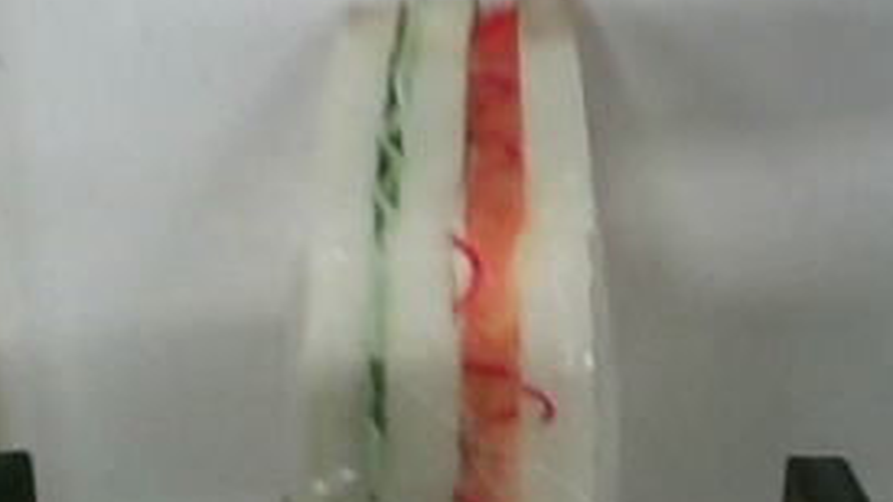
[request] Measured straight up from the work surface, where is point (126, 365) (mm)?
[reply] 0 mm
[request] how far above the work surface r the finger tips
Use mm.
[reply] 108 mm
